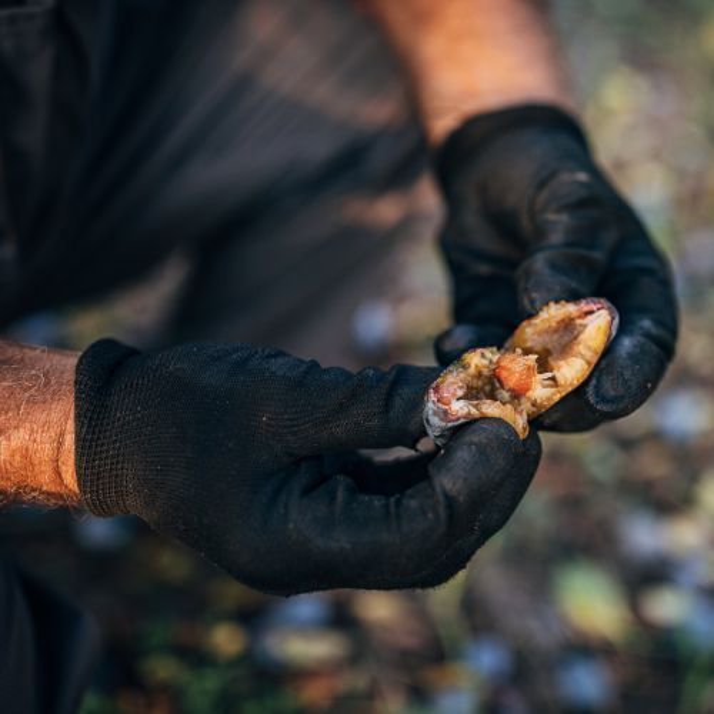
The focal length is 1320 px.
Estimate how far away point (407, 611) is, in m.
0.739
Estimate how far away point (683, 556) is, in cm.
74.3
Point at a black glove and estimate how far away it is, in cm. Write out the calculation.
Location: (290, 466)
Opposite edges: (80, 419), (509, 513)
Apparent span = sqrt((509 - 80)^2 + (513 - 419)^2) = 439 px
Actual span: about 16.6 cm
Depth = focal length * actual span / apparent span = 1320 * 16.6 / 439 = 49.9 cm
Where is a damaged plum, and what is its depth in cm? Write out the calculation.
Location: (523, 369)
Opposite edges: (426, 426), (616, 314)
Apparent span = sqrt((616 - 426)^2 + (426 - 314)^2) = 221 px
Actual span: about 8.8 cm
Depth = focal length * actual span / apparent span = 1320 * 8.8 / 221 = 52.6 cm
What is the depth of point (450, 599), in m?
0.734
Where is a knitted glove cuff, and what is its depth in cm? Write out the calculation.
Location: (102, 430)
Opposite edges: (100, 340), (103, 514)
Apparent span = sqrt((103 - 100)^2 + (514 - 340)^2) = 174 px
Actual span: about 6.7 cm
Depth = focal length * actual span / apparent span = 1320 * 6.7 / 174 = 50.8 cm
